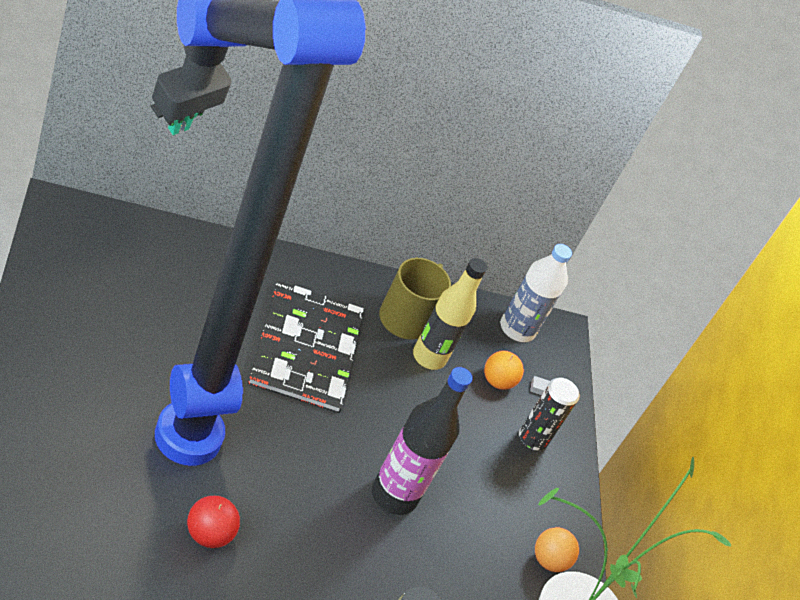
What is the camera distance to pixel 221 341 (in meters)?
2.064

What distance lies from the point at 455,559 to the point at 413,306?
1.424 feet

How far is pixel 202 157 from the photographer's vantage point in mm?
2756

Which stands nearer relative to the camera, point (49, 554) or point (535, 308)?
point (49, 554)

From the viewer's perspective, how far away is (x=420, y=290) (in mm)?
2572

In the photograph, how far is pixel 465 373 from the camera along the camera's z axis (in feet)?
6.930

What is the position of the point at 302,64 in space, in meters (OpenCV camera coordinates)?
(-0.112, -0.272, 1.745)

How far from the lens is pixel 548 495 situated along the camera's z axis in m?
1.949

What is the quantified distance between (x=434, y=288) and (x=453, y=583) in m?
0.535

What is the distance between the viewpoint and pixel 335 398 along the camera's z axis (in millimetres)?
2389

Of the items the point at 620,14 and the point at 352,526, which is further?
the point at 620,14

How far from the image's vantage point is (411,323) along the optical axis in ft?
8.223

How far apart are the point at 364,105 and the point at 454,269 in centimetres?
44.4

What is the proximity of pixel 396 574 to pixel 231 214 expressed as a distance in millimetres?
907

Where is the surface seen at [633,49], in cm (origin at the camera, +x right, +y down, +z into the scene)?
(39.3, -42.1, 254.6)

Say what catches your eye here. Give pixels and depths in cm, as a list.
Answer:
- book [307,346]: 244.0 cm
- ball [556,549]: 227.3 cm

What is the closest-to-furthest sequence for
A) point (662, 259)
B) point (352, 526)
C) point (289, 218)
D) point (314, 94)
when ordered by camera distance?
point (314, 94), point (352, 526), point (289, 218), point (662, 259)

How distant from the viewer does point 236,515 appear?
213.4 cm
